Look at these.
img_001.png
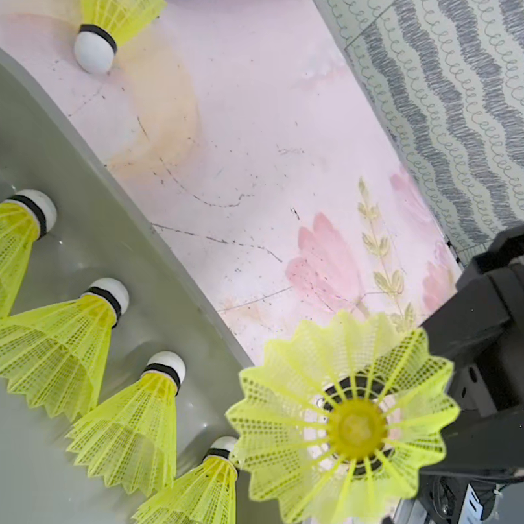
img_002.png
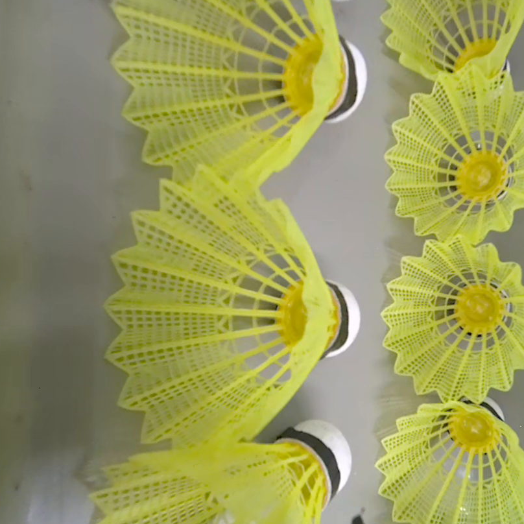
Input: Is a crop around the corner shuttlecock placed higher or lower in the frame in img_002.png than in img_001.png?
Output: higher
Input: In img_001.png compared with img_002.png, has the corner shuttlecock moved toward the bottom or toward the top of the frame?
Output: toward the bottom
